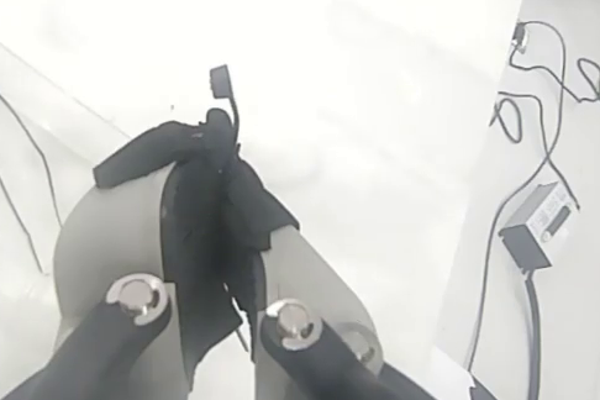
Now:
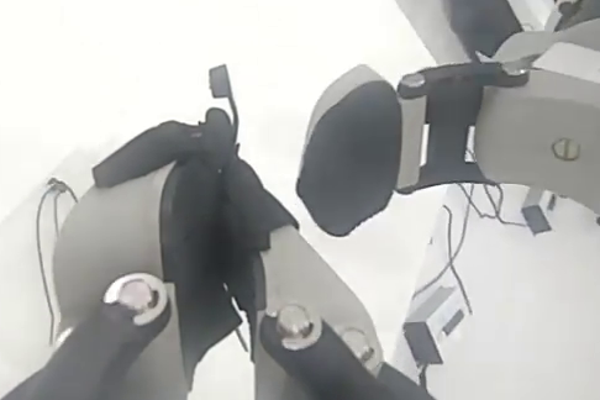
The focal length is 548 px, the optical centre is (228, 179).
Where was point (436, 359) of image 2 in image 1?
[543, 263]
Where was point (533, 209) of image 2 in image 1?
out of view
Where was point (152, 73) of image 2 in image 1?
out of view
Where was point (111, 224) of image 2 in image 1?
moved
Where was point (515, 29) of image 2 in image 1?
out of view
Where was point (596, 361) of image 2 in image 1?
out of view
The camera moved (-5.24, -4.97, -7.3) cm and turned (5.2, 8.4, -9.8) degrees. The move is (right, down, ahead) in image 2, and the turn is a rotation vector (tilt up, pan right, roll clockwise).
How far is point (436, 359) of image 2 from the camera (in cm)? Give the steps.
Match in image 1: (543, 263)
Lens distortion: small
With the camera's turn undone = (543, 263) rotated by (-5.2, -8.4, 9.8) degrees = (428, 351)
Shift in x = 428 - 436 = -8 px, too small to triangulate
Estimated depth: about 159.8 cm
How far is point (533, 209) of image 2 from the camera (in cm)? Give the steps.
Match in image 1: out of view, so can't triangulate
Estimated depth: about 232.4 cm
